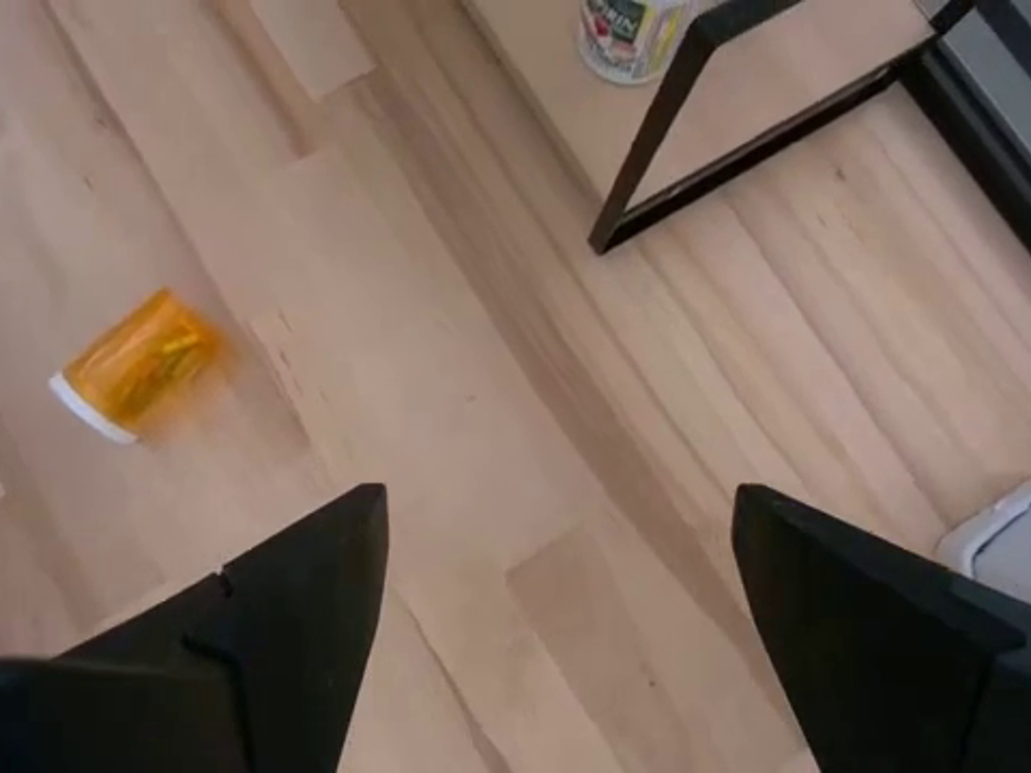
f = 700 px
Prompt: If air were blown at the white cap at pixel [63, 389] from the outside inward toward the photo's middle, which way would the white cap at pixel [63, 389] be pushed, left or right?
Response: right

Prompt: To put the white cap at pixel [63, 389] at the image centre by turning the camera, should the camera turn left or right?
Response: left

